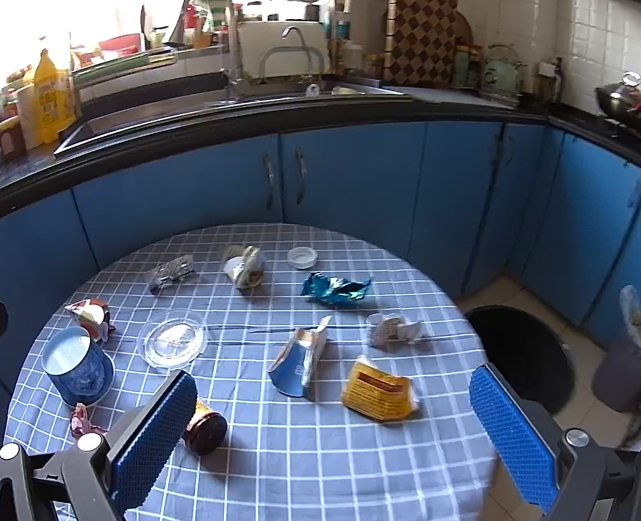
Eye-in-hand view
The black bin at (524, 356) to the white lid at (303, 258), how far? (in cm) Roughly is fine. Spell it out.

Forty-three centimetres

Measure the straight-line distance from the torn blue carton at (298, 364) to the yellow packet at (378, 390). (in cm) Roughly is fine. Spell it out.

Eight centimetres

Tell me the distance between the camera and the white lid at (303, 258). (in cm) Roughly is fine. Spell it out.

Forty-nine centimetres

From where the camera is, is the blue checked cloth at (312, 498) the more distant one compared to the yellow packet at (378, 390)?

Nope

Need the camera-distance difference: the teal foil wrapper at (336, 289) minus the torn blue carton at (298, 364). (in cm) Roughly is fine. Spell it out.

Eight centimetres

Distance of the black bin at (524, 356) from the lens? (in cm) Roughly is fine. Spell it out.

Fifty centimetres

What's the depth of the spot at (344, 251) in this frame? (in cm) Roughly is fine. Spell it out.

Fifty-one centimetres

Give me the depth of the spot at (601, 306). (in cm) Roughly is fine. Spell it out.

Ninety-eight centimetres

